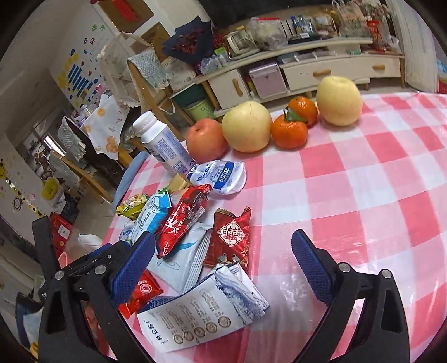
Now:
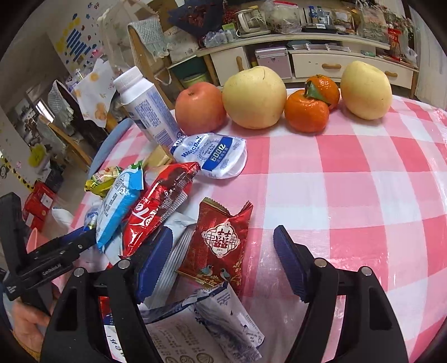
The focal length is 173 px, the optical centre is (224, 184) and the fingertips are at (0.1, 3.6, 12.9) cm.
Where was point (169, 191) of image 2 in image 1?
[191, 206]
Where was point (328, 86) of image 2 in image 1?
[305, 105]
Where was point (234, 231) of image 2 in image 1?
[239, 227]
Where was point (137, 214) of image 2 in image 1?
[168, 225]
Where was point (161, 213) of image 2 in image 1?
[187, 223]
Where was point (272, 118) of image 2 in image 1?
[262, 142]
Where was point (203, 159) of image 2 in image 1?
[213, 181]
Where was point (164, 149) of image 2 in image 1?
[182, 176]
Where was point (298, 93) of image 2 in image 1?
[280, 118]
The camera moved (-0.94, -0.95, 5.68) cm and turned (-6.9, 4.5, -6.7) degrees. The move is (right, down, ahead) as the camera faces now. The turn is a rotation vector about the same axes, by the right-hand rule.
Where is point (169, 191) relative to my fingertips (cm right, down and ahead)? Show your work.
Match in image 1: (191, 206)
Lens distortion: too large to triangulate
Estimated depth ~ 14.6 cm
Right of the camera ~ -4.9 cm
Down from the camera ~ 0.6 cm
From the fingertips = (right, down, depth) - fingertips = (-4.9, 0.6, 14.6) - (0.1, 3.6, 12.9) = (-5.0, -3.0, 1.7) cm
Would the fingertips close on that exact spot? no
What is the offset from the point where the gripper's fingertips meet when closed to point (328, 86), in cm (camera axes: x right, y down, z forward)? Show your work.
Match in image 1: (305, 105)
Lens distortion: too large to triangulate
Estimated depth ~ 16.1 cm
Right of the camera ~ 13.0 cm
Down from the camera ~ -12.4 cm
From the fingertips = (right, down, depth) - fingertips = (13.0, -12.4, 16.1) - (0.1, 3.6, 12.9) = (12.9, -16.0, 3.2) cm
Would the fingertips close on that exact spot? no
